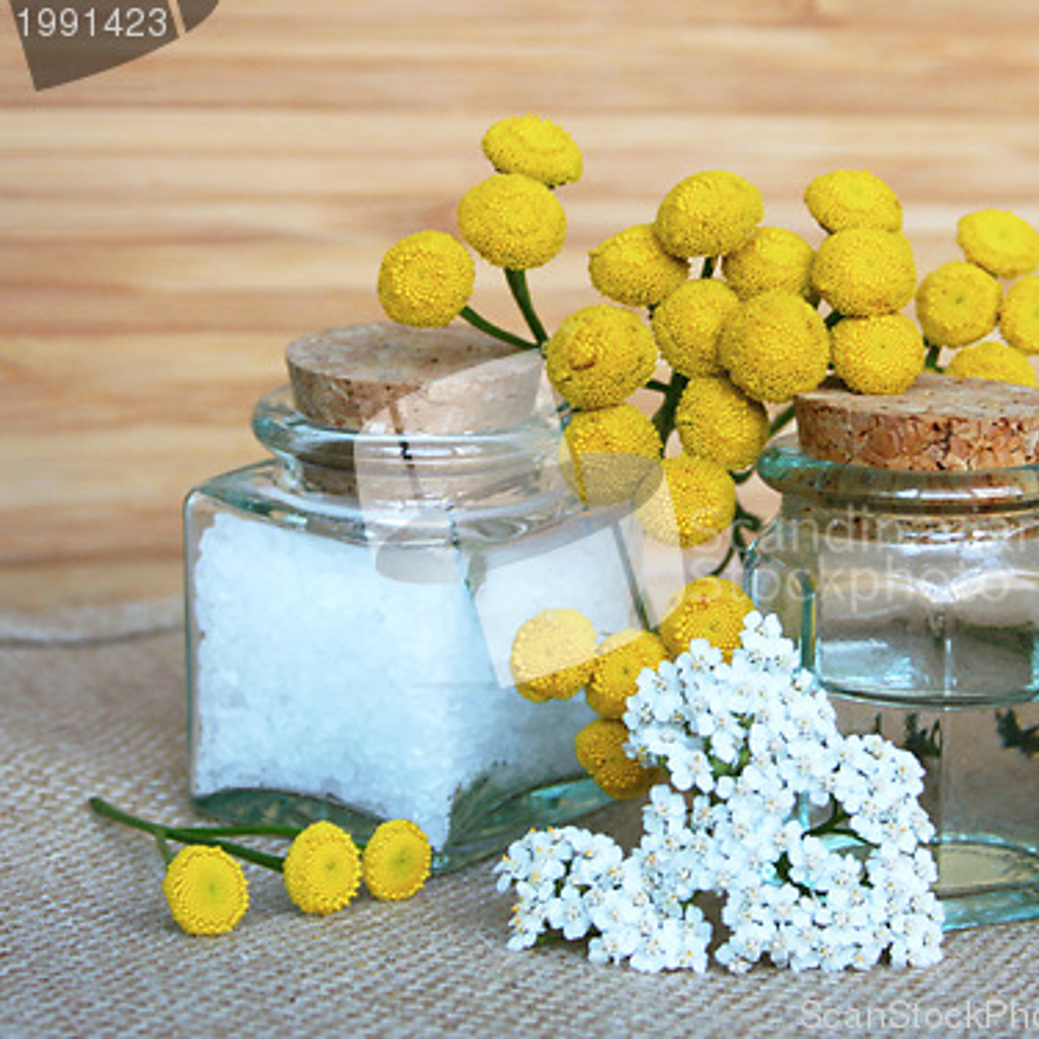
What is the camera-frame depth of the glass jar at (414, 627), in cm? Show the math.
Edge pixels: (436, 437), (436, 870)
Actual size parallel to the image plane ≈ 5.5 cm
Size in the image = 870 - 437 = 433 px
Focal length ≈ 2410 px
Distance from the camera = focal length * actual size / size in the image = 2410 * 5.5 / 433 = 30.6 cm
